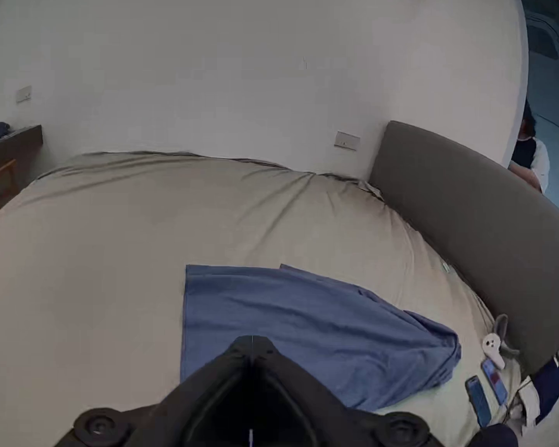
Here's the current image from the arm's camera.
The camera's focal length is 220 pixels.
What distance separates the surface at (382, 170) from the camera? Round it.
About 135cm from the camera.
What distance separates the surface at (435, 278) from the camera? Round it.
About 67cm from the camera.
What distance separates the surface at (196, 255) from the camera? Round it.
About 49cm from the camera.
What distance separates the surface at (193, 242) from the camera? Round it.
About 53cm from the camera.
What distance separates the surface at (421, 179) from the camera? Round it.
About 103cm from the camera.
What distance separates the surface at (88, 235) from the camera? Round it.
About 44cm from the camera.
